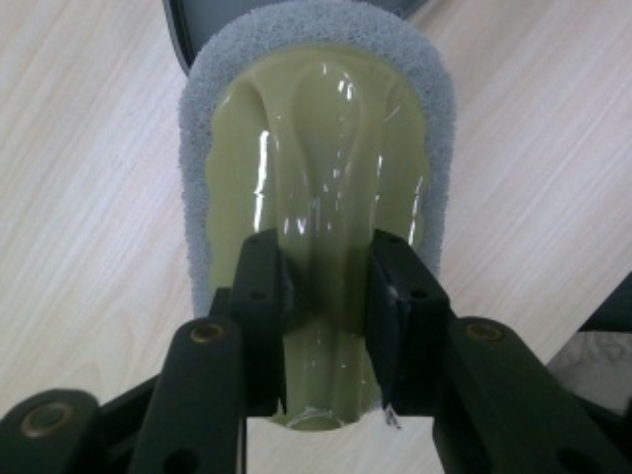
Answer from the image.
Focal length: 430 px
Question: I'm wondering how far the spot at pixel x=338, y=453 is from the sponge at x=320, y=149. Answer in cm.
Answer: Best guess: 27.4 cm.

Question: What depth would a depth sensor at the camera report for the sponge at x=320, y=149 in cm?
Answer: Estimated at 9.2 cm.

Question: Measure the straight-line distance from the spot at pixel x=79, y=368 to the spot at pixel x=204, y=356. Answer in cm.
Answer: Roughly 25.3 cm.

Question: How far does the spot at pixel x=79, y=368 lie from the point of view of this shot in cm?
Answer: Looks like 26.6 cm.

Question: Which one is deeper in the image, the spot at pixel x=384, y=200 or the spot at pixel x=338, y=453?
Answer: The spot at pixel x=338, y=453.

Question: How far into the scene is the spot at pixel x=413, y=101, counting from the camera in cm?
Answer: Close to 10.7 cm.

Question: The spot at pixel x=390, y=257 or the spot at pixel x=625, y=212, farther from camera?
Answer: I think the spot at pixel x=625, y=212.

Question: How far does the camera sit from the spot at pixel x=204, y=356 in cm?
Answer: I'd estimate 6.4 cm.

